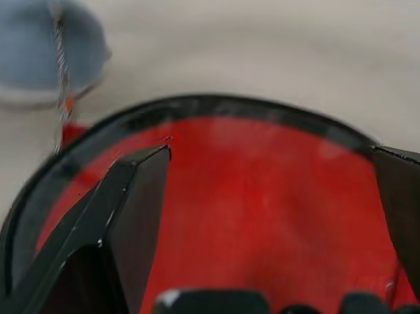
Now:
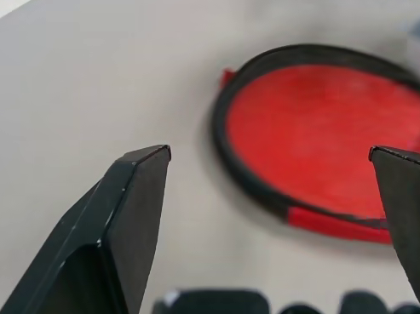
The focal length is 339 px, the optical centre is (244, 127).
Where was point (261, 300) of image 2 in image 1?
on the gripper
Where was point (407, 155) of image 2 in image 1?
on the gripper
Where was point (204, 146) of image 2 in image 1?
hidden
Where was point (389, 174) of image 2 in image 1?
on the gripper
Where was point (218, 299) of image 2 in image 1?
on the gripper
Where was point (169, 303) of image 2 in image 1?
on the gripper
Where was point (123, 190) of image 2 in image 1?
on the gripper
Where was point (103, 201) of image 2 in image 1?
on the gripper
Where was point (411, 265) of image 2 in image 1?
on the gripper
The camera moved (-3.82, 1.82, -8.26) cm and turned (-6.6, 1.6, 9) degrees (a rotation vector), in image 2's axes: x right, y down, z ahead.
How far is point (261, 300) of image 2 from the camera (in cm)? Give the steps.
Same point in image 1: it moves with the camera, so can't triangulate
Depth by eye ≈ 5.7 cm
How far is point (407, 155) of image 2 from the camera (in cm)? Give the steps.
Same point in image 1: it moves with the camera, so can't triangulate
Depth by eye ≈ 8.8 cm
